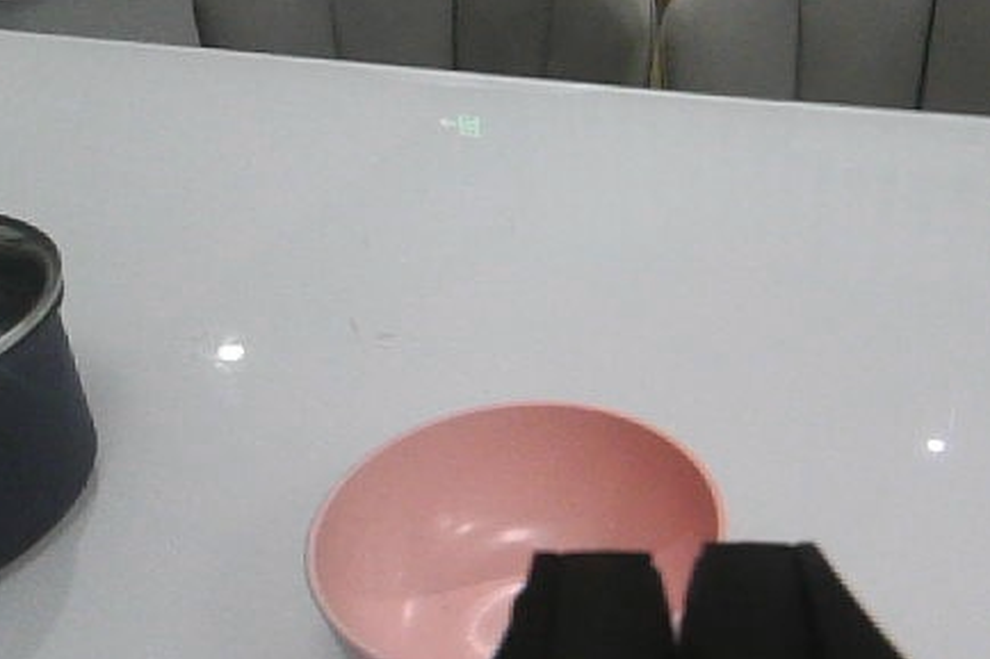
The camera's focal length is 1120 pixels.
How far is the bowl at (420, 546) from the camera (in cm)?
37.8
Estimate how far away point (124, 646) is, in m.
0.401
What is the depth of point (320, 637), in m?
0.404
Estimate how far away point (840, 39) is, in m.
1.105
